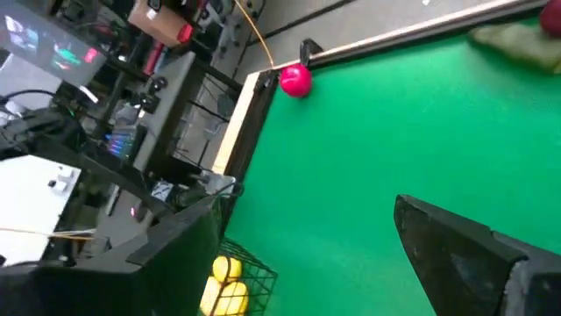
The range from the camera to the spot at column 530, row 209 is 11.2 inches.
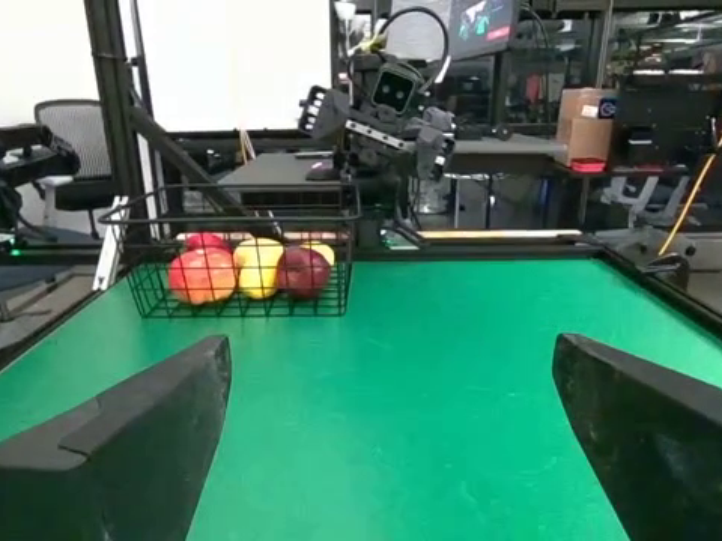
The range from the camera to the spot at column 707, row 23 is 122.8 inches.
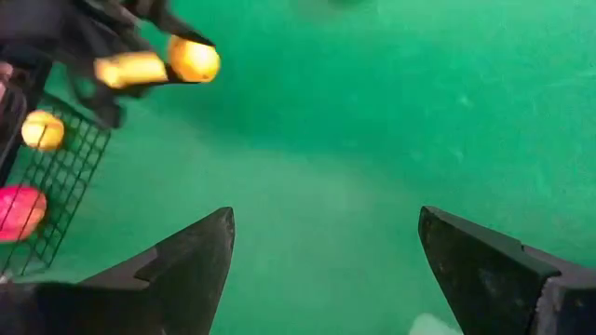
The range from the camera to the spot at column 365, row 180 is 12.4 inches.
